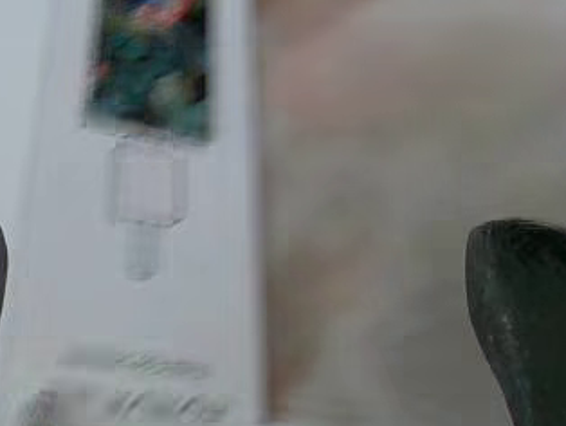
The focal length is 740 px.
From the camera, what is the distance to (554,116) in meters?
0.19

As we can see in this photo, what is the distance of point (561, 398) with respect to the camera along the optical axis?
8.4 centimetres

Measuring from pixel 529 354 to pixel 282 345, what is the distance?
88 millimetres

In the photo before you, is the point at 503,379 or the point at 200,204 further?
the point at 200,204

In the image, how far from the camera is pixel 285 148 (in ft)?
0.64

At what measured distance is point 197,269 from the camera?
0.17 m

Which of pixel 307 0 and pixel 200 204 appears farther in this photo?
pixel 307 0

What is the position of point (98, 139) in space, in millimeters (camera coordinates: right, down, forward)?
(-44, -17, 170)

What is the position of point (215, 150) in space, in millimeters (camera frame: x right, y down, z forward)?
(-17, -16, 183)

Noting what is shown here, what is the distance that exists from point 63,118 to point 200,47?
0.05 meters

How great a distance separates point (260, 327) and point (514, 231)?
0.09 meters

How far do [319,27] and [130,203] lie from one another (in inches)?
3.22

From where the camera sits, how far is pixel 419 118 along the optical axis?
0.636ft

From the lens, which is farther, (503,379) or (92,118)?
(92,118)

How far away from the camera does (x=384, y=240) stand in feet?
0.59

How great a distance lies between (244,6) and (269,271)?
0.08 m

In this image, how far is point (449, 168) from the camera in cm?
18.6

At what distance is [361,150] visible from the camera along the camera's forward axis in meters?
0.19

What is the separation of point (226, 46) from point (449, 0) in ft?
0.21

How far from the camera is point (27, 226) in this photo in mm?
152

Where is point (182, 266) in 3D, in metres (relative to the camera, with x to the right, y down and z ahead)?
(-0.023, 0.012, 0.166)

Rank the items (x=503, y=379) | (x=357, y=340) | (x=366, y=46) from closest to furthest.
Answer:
(x=503, y=379), (x=357, y=340), (x=366, y=46)

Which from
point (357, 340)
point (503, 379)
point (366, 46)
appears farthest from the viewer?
point (366, 46)
